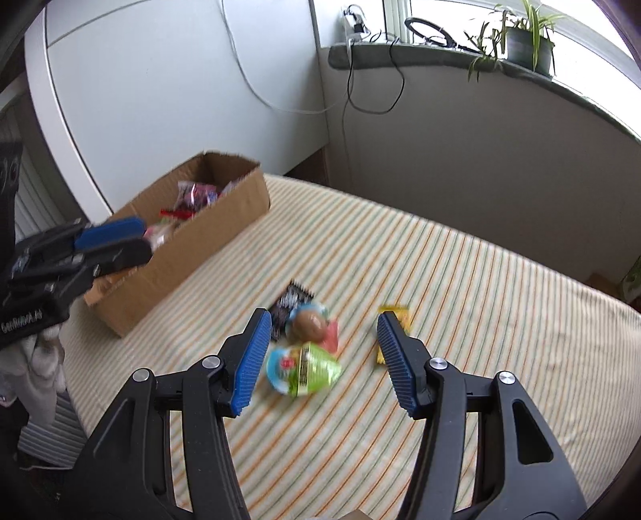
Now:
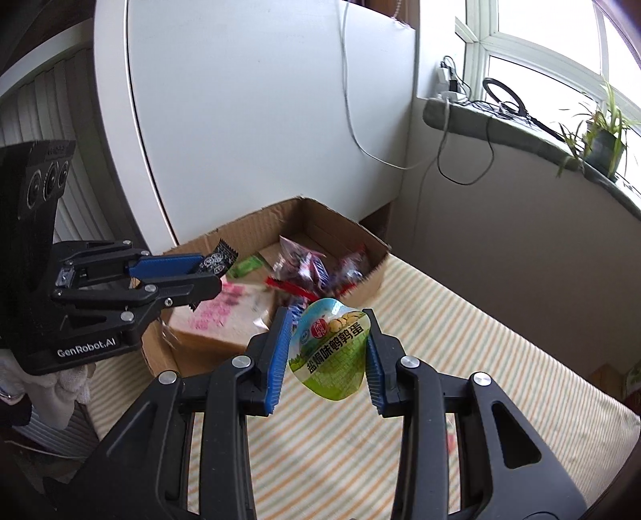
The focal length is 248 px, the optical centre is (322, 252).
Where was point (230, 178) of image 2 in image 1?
[148, 155]
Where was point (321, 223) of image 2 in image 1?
[220, 168]
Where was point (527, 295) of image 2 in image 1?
[479, 209]
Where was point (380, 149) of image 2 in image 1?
[291, 102]
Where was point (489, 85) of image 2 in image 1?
[412, 24]
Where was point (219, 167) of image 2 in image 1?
[136, 148]
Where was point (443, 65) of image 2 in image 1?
[347, 13]
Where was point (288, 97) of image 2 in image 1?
[183, 79]
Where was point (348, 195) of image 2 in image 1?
[266, 148]
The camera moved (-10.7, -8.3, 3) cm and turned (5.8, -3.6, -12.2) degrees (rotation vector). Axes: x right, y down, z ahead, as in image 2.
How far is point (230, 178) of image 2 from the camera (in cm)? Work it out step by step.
In image 1: (148, 155)
Lens distortion: too large to triangulate
Estimated depth ≈ 32.5 cm
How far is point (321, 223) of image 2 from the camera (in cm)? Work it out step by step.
In image 1: (220, 168)
Lens distortion: too large to triangulate
Estimated depth ≈ 33.8 cm
